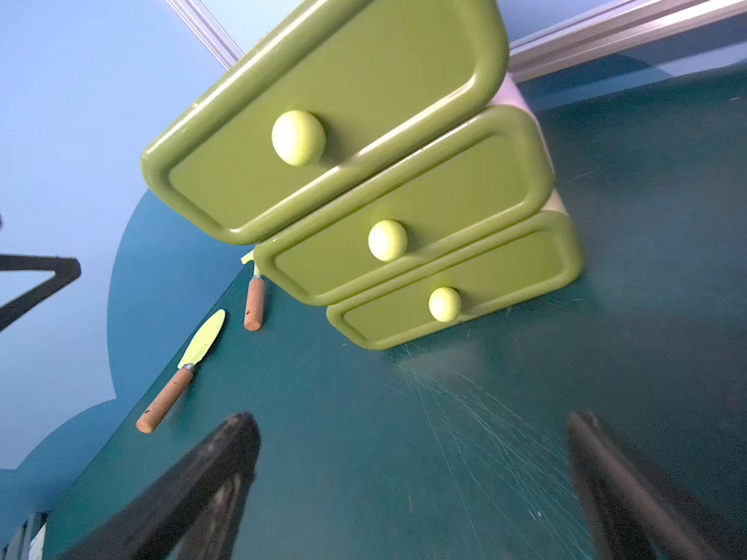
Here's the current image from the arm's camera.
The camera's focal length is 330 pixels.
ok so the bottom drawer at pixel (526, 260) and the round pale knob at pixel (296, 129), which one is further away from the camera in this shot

bottom drawer

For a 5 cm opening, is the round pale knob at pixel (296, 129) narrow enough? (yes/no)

yes

